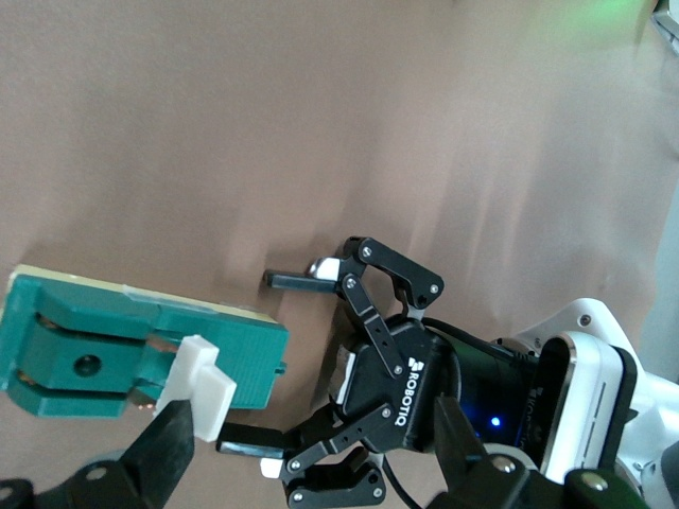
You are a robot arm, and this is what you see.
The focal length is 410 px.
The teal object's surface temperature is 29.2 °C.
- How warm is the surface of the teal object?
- Its surface temperature is 29.2 °C.
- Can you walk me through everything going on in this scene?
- A black robotic gripper on a white arm reaches in from the right over a plain brownish surface. To its left is a teal block-like object with a pale edge and a round dark hole, with a white angular piece in front of it. Parts of other black gripper fingers show along the bottom edge, and a small blue light glows on the gripper in the middle.
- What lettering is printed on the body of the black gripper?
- The word ROBOTIQ in white
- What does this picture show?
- It shows a black two-fingered robotic gripper beside a teal block-like object over a plain brownish surface.
- How far does the point at (203, 387) lie from the point of view of this shot, in inches? Tell me briefly.
- Roughly 5.8 inches from the viewpoint.
- The point at (466, 49) is how far from the camera, in inches? Tell me briefly.
- About 11.3 inches.
